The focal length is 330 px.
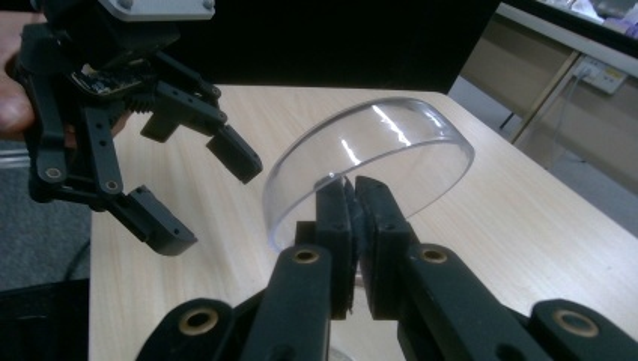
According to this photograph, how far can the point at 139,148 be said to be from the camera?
318mm

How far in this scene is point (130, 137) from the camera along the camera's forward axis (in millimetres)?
326

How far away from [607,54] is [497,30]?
374 millimetres

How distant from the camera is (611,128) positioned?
1.07 metres

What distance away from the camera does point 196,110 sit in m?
0.21

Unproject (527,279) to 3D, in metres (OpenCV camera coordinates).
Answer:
(0.204, 0.096, 0.317)

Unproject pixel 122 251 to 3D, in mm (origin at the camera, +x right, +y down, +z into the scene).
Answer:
(-142, 52, 236)

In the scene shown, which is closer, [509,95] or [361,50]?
[361,50]

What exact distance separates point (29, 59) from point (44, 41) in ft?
0.04

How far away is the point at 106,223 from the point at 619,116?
4.597ft

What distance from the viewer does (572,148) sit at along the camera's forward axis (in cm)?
117.1

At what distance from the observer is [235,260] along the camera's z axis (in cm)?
25.3

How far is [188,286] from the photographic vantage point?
22.9 cm

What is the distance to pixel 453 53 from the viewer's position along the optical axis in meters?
1.01

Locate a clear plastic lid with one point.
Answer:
(369, 161)

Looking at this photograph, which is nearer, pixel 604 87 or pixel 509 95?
pixel 604 87

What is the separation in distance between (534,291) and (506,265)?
0.104 ft

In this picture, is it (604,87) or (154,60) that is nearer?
(154,60)
